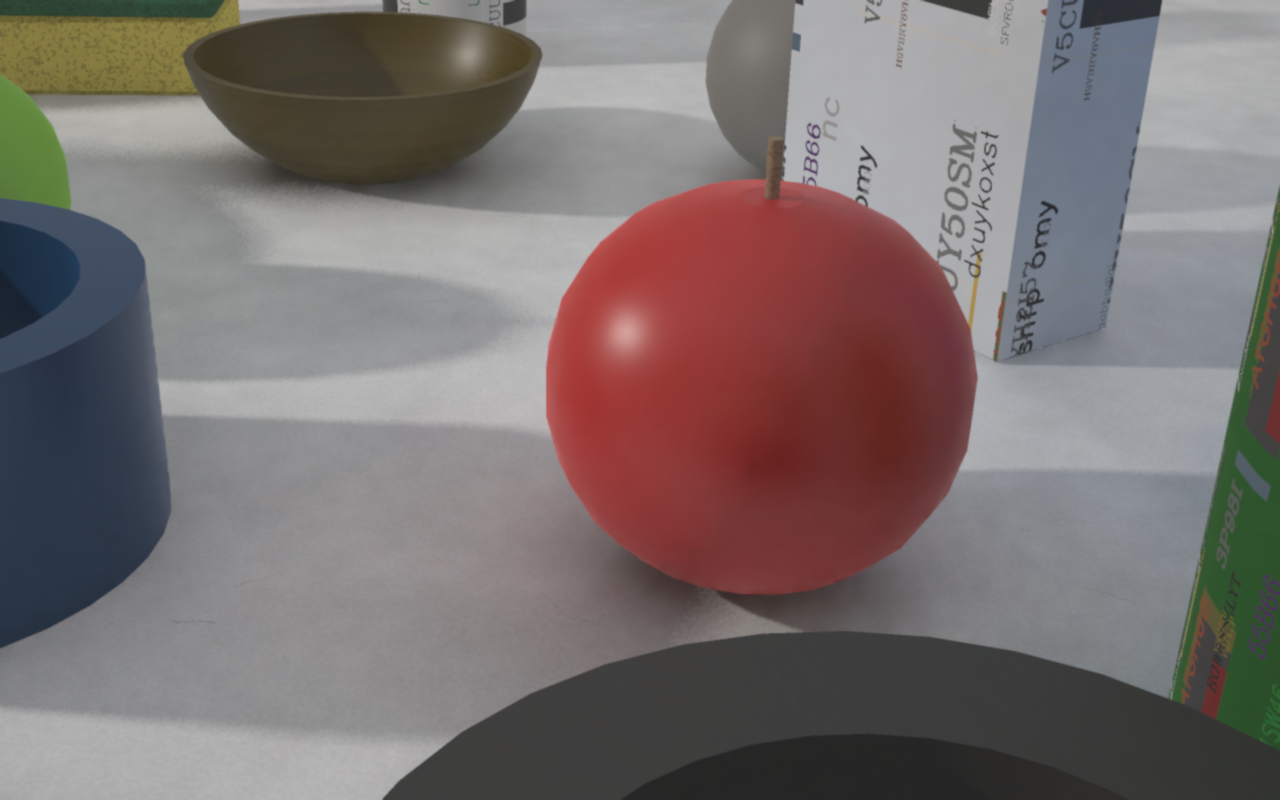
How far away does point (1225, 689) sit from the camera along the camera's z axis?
0.708 ft

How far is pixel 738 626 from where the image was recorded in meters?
0.277

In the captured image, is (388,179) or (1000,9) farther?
(388,179)

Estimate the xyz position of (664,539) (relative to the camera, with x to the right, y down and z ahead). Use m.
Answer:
(0.004, 0.023, 0.262)

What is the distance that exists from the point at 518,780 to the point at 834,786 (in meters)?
0.036

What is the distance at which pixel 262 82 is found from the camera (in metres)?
0.514

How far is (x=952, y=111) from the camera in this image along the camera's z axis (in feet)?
1.219

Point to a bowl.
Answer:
[364,69]

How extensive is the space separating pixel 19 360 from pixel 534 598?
94 mm

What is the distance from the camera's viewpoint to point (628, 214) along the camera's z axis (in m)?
0.465

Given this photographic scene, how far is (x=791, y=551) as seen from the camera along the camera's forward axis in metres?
0.258

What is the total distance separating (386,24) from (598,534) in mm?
286

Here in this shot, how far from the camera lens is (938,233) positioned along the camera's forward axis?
385 millimetres

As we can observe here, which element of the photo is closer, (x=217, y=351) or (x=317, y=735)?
(x=317, y=735)

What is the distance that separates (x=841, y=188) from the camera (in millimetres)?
410

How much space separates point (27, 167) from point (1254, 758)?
0.290 m

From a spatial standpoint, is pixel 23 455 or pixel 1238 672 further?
pixel 23 455

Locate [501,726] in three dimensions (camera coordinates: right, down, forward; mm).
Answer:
(-15, 35, 174)
